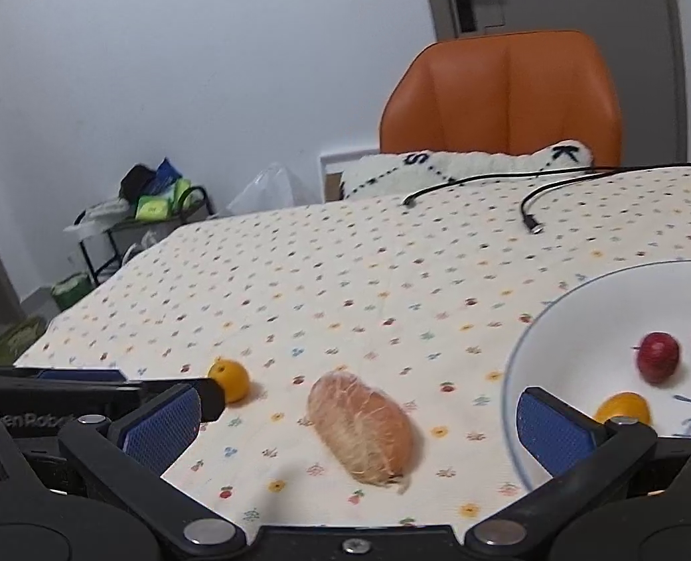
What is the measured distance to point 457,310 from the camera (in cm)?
31.9

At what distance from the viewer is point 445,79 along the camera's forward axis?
0.911 metres

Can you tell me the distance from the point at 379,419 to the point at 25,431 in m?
0.149

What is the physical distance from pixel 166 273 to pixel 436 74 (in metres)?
0.689

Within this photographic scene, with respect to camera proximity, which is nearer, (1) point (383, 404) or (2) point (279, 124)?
(1) point (383, 404)

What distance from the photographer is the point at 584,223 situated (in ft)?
1.289

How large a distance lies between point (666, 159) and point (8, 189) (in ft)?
10.321

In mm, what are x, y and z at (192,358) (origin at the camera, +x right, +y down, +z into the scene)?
(-107, 55, 334)

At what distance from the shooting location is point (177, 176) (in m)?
1.967

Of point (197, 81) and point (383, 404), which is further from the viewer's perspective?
point (197, 81)

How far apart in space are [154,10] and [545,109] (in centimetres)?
161.2

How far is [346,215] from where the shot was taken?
1.744 ft

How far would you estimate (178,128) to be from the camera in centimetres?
189.7

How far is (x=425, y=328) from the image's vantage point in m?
0.308

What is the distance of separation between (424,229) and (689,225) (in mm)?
242

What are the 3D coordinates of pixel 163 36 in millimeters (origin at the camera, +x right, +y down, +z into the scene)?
(-732, -971, 1716)

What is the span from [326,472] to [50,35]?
2.409 m

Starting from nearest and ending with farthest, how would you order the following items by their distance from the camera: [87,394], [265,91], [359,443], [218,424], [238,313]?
[87,394] < [359,443] < [218,424] < [238,313] < [265,91]

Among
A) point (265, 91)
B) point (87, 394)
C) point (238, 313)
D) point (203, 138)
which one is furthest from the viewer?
point (203, 138)

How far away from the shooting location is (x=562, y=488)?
0.066 meters

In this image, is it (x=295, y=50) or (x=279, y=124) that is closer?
(x=295, y=50)

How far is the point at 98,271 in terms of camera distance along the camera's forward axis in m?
2.143

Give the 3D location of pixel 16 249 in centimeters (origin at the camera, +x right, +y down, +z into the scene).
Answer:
(-189.6, -16.8, 240.6)
